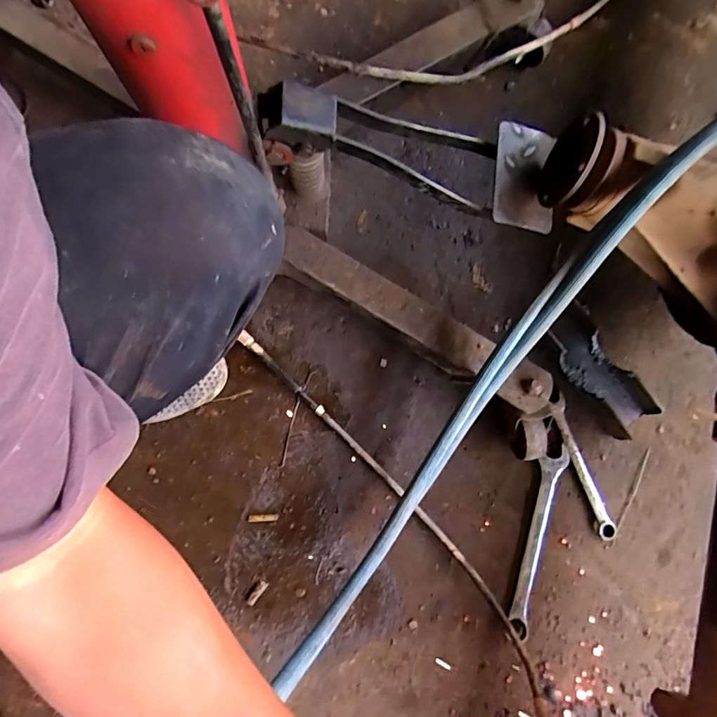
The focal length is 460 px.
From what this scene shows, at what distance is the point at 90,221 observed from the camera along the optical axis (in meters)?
0.218

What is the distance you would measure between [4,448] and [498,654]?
0.608m

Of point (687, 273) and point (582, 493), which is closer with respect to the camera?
point (687, 273)

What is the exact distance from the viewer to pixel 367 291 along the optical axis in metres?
0.591

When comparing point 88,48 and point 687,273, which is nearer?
point 687,273

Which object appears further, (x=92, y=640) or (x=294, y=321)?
(x=294, y=321)

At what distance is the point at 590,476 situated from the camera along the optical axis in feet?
2.027

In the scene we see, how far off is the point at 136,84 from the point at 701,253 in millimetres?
559

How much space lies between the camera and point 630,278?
0.644 meters

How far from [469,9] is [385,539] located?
2.228 feet

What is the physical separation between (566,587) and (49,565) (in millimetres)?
586

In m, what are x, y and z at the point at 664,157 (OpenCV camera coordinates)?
(0.299, -0.197, 0.455)

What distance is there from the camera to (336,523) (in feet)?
1.980

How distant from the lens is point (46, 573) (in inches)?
10.42

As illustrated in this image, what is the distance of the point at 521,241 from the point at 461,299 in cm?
11.7

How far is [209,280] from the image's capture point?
0.798 ft

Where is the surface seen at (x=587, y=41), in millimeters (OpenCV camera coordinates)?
(344, -476, 699)

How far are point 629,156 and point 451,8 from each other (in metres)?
0.386

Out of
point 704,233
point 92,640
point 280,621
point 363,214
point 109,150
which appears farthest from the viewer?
point 363,214

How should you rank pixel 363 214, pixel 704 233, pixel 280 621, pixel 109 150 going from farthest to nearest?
pixel 363 214
pixel 280 621
pixel 704 233
pixel 109 150

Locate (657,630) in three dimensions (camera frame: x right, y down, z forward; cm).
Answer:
(38.1, 34.7, 59.3)

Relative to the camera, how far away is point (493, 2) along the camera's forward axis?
614 mm

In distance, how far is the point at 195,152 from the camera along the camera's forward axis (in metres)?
0.238
